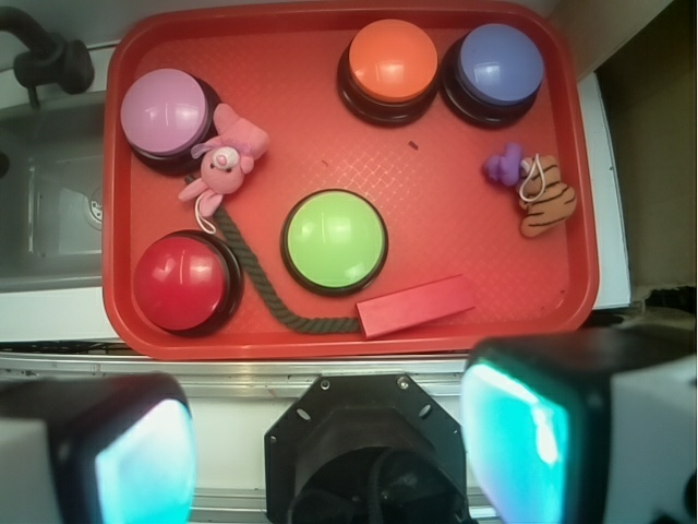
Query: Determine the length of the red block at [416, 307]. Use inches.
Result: Around 3.6 inches, longest side.
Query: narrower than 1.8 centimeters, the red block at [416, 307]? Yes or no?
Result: No.
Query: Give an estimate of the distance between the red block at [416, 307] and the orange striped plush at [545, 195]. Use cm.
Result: About 13.6 centimeters apart.
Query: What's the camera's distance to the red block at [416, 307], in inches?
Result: The camera is 11.2 inches from the red block at [416, 307].
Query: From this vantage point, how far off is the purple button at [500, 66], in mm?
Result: I'd say 283 millimeters.
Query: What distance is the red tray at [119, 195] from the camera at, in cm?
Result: The camera is 29.4 centimeters from the red tray at [119, 195].
